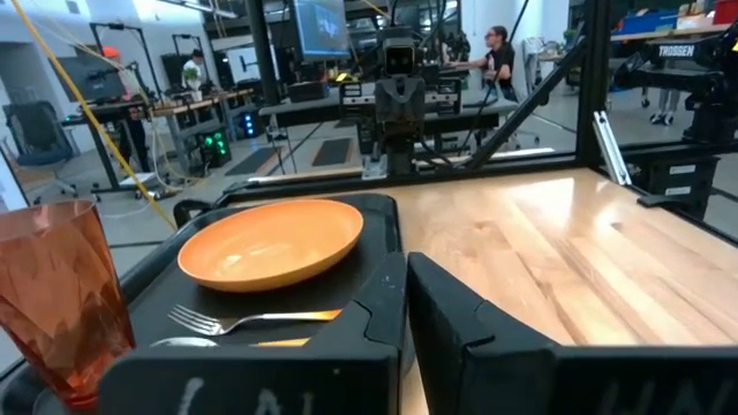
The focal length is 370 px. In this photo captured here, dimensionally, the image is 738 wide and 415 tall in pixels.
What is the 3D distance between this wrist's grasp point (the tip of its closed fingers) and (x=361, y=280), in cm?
35.2

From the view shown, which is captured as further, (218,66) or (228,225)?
(218,66)

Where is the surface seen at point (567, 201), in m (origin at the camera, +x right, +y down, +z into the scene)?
(0.316, -0.017, 0.600)

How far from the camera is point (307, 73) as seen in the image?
1.19 meters

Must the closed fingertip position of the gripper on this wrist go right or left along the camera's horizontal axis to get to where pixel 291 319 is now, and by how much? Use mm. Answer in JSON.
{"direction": "left", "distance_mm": 96}

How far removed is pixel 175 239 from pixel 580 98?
30.43 inches

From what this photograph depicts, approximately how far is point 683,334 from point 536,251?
0.572 feet

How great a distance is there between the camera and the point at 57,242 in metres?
0.27

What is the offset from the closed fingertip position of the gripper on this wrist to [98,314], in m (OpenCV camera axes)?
(-0.238, 0.066, 0.198)

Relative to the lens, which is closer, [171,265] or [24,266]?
[24,266]

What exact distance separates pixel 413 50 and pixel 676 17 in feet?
14.35

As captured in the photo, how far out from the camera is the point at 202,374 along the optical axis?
0.04 m

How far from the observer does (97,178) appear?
5.29 meters

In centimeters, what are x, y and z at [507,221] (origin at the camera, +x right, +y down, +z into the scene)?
(20.2, 1.5, 55.7)

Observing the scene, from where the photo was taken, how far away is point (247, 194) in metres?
0.82

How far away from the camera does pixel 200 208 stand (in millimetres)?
739

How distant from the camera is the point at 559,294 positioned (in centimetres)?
38.3

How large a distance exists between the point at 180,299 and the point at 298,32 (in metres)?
0.86

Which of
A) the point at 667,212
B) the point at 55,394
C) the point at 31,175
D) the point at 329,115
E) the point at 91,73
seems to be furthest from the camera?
the point at 31,175

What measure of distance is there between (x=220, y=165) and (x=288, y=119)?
445.7 centimetres

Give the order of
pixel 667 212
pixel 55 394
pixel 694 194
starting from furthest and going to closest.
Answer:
pixel 694 194 > pixel 667 212 > pixel 55 394

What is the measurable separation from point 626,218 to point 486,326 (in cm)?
56.5

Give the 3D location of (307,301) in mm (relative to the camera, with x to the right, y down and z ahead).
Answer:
(-75, 103, 429)

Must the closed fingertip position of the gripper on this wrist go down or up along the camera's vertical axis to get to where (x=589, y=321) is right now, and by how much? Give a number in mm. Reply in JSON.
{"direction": "down", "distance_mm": 81}

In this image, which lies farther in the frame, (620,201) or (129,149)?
(129,149)

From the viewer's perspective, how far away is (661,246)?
0.44 m

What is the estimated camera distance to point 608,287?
1.254 ft
